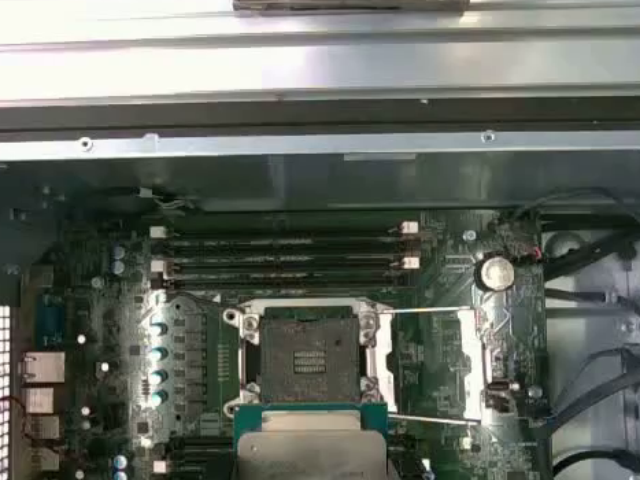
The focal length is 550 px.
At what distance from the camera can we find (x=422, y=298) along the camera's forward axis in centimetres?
33.2

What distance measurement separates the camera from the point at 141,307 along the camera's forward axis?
322 millimetres

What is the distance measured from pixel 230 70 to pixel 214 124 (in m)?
0.021

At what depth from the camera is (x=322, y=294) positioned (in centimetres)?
32.8

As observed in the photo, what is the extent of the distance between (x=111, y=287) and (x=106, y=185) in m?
0.079

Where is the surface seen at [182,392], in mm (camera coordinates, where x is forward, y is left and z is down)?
(315, 82, 91)

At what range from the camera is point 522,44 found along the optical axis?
200mm

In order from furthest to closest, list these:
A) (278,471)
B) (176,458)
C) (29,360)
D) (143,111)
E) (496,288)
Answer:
(496,288)
(176,458)
(29,360)
(143,111)
(278,471)

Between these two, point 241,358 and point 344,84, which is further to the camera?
point 241,358

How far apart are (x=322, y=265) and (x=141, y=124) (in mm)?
167

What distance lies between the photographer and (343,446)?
15.3cm

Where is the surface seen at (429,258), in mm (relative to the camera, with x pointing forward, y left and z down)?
(335, -66, 12)

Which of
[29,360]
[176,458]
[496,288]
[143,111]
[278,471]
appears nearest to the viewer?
[278,471]

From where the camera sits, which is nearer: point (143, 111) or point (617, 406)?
point (143, 111)

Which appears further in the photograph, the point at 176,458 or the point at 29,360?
the point at 176,458

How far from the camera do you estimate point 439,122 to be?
0.191m

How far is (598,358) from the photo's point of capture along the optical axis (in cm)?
34.6

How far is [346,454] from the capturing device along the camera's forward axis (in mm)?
152

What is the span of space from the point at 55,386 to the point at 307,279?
157mm

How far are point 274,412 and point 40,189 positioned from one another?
0.574 feet

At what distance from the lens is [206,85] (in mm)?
189

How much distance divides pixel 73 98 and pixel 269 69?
69 millimetres

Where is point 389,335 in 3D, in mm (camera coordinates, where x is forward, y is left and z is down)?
(323, -41, 56)
